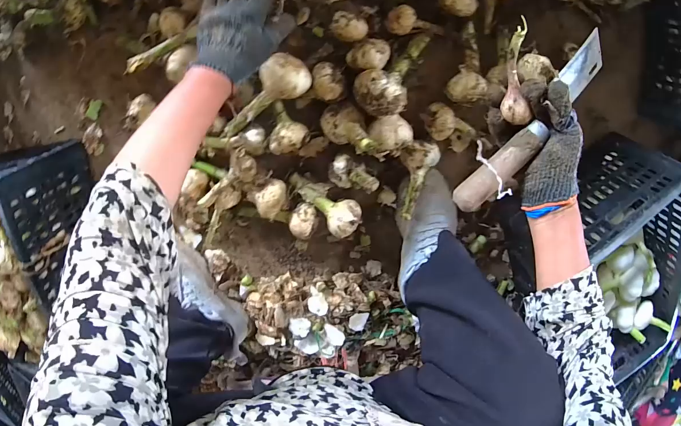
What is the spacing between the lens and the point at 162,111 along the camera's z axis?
0.266 metres

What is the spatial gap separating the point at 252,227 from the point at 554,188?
0.455 metres

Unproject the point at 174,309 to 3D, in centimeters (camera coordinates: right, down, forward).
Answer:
(-26.2, 16.1, 50.9)

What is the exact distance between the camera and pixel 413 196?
1.632 ft

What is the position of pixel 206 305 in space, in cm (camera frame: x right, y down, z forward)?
(-22.1, 16.1, 55.2)

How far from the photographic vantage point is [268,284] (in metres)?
0.611

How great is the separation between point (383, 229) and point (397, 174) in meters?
0.099

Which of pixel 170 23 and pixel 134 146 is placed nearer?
pixel 134 146

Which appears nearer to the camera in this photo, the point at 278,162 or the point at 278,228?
the point at 278,162

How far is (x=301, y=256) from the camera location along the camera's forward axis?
605 mm

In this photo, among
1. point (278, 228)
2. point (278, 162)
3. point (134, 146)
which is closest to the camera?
point (134, 146)

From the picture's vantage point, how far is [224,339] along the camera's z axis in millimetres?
549

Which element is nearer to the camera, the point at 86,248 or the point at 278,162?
the point at 86,248

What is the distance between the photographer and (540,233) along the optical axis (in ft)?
1.057

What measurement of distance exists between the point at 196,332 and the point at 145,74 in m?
0.420

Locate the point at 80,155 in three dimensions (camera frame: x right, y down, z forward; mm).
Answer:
(-468, -95, 505)

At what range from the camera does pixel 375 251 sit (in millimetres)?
604

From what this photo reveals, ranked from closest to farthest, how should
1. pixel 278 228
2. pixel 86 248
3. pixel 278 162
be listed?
1. pixel 86 248
2. pixel 278 162
3. pixel 278 228

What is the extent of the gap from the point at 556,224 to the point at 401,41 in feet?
1.046

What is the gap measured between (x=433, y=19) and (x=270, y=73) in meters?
0.248

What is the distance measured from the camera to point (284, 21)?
346 mm

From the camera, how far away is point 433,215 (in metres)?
0.528

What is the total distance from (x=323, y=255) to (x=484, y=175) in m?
0.344
